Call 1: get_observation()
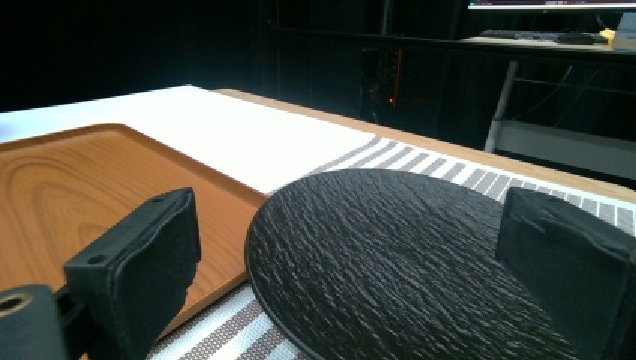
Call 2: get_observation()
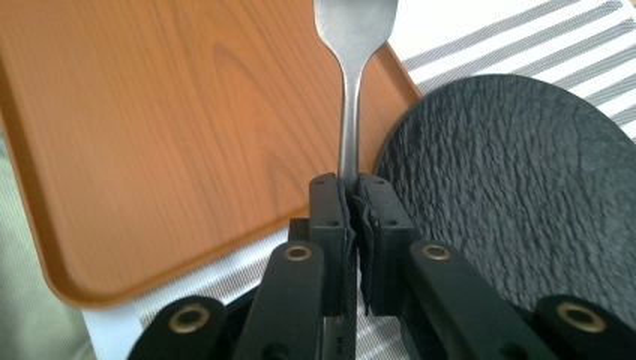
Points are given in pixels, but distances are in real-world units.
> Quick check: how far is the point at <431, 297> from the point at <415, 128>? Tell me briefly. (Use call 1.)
roughly 69 in
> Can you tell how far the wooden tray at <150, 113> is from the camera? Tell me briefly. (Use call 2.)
Approximately 9 in.
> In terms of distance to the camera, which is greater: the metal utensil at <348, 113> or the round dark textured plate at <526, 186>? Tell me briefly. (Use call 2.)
It's the round dark textured plate.
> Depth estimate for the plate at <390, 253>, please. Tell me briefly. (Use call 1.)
The plate at <390, 253> sits about 9 in away.
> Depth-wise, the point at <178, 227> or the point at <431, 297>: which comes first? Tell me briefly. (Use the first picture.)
The point at <178, 227> is closest.
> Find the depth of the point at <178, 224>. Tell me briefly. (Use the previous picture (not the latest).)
Depth: 3 in.
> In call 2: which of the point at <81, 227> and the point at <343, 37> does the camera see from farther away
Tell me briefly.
Probably the point at <81, 227>.
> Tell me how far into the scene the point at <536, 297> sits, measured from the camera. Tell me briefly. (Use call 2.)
Somewhere near 8 in.
